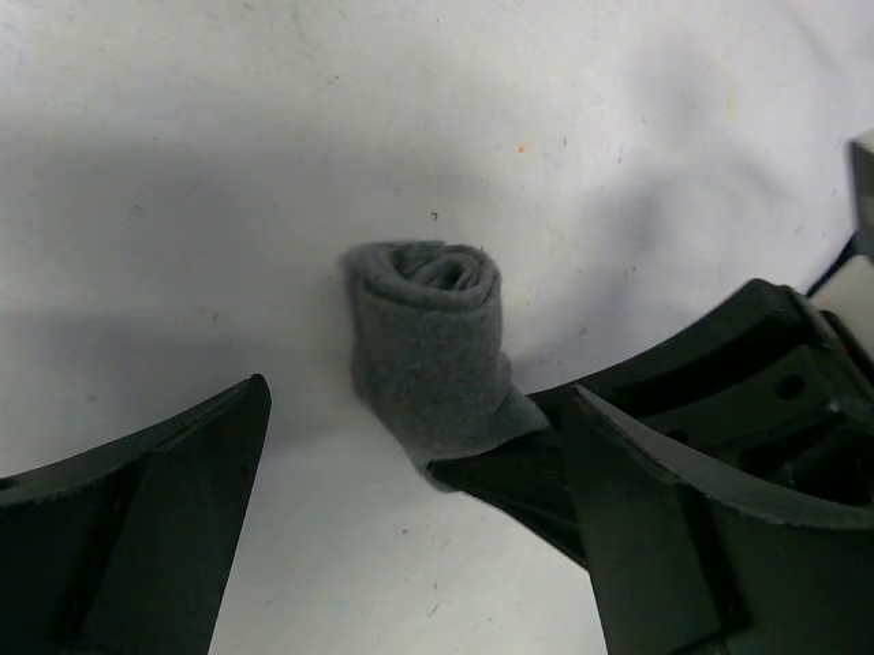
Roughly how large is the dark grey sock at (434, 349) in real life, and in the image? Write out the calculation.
Real span ≈ 7.2 cm
Edges: (400, 242), (468, 455)
Apparent span = sqrt((468 - 400)^2 + (455 - 242)^2) = 224 px
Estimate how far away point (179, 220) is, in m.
0.133
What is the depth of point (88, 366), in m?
0.130
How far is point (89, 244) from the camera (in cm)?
12.3
